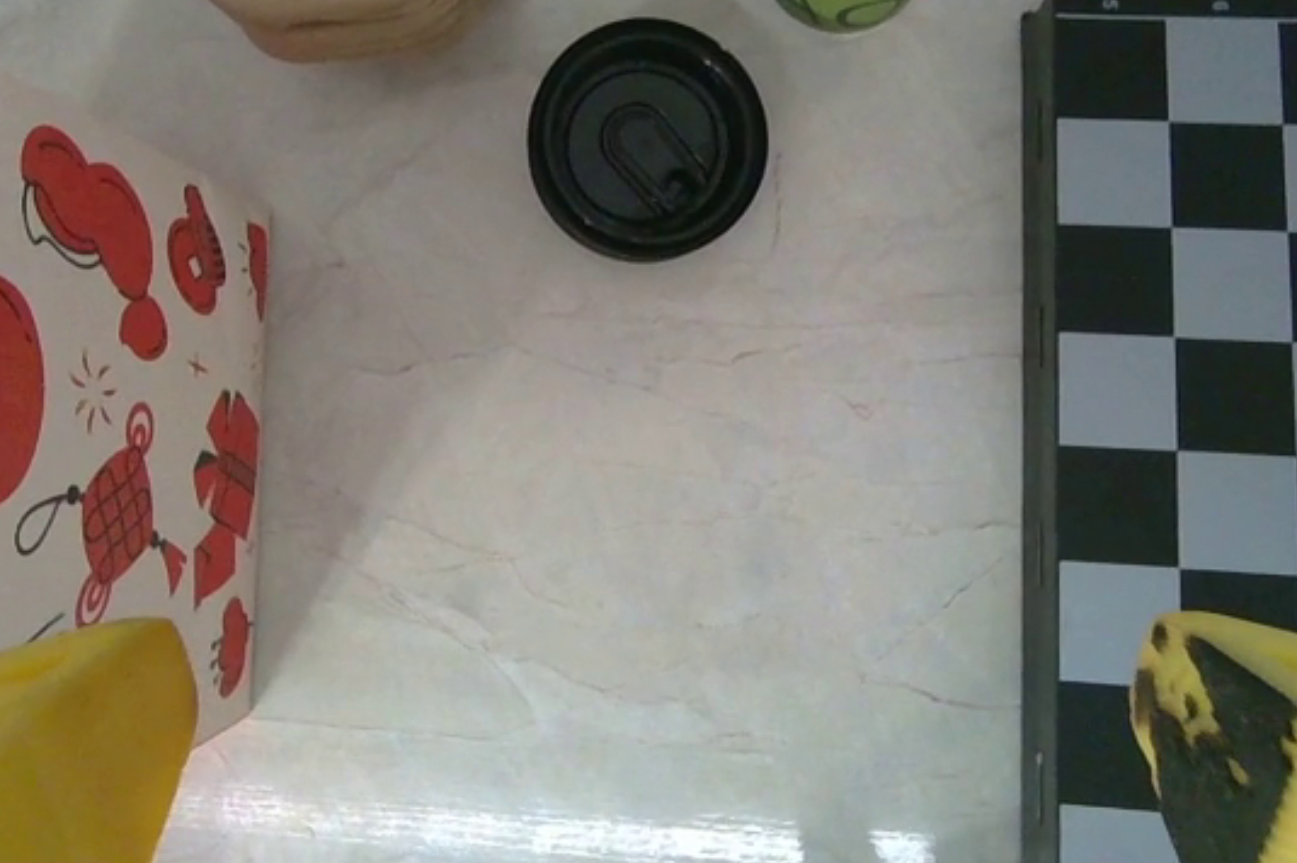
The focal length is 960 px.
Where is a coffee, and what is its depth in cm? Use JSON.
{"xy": [648, 139], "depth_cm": 37.5}
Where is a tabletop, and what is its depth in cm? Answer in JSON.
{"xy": [609, 449], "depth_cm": 38.5}
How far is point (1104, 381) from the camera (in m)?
0.34
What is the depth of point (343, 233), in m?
0.41
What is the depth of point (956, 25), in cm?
40.0
